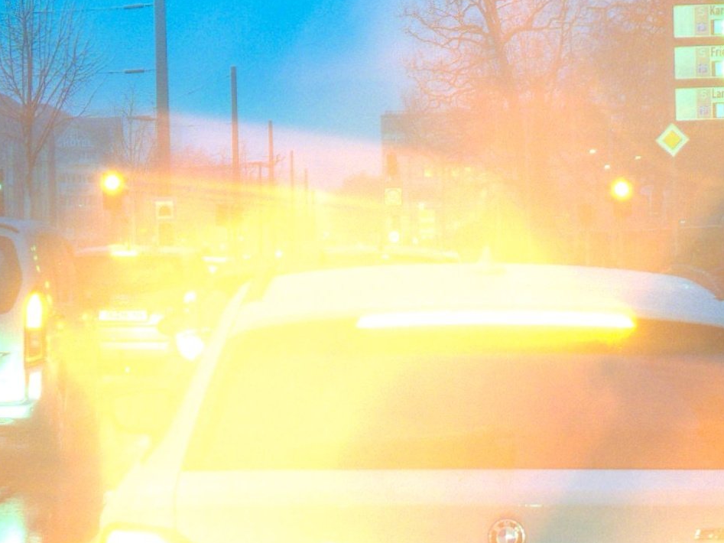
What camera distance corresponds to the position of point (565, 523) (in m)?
4.97

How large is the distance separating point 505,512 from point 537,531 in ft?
0.24

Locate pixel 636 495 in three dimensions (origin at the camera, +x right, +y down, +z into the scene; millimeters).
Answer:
(524, 425, 4987)

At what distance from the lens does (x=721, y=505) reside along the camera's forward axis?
500 centimetres

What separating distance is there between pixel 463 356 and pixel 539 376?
15 cm

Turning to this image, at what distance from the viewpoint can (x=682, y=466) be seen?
499 centimetres

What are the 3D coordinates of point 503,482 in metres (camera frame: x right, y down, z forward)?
(0.27, 0.40, 5.01)

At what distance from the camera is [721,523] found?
4962mm

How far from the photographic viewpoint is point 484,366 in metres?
5.03

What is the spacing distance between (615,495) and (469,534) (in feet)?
0.95

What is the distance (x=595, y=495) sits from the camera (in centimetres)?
498

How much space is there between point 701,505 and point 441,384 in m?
0.55

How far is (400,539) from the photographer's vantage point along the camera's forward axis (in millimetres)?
4986

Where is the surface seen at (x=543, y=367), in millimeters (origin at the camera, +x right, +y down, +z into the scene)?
(349, 183, 5027)

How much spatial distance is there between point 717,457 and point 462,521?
50cm

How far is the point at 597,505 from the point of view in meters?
4.98

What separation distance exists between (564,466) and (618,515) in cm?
14

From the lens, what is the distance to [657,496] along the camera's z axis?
4995 millimetres
